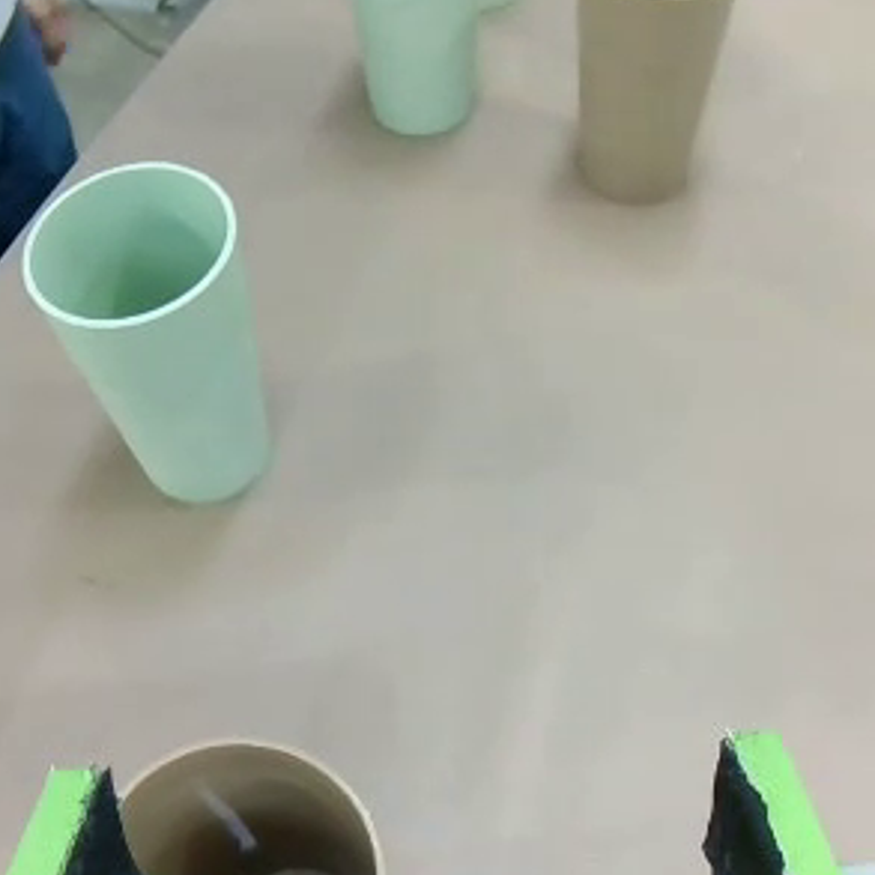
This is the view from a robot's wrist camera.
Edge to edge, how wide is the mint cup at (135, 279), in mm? Roughly 79 mm
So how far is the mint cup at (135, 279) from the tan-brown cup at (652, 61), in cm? Roughly 28.2 cm
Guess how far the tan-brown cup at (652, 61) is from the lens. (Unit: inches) Roughly 20.1 in
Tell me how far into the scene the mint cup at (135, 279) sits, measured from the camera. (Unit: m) Roughly 0.479 m
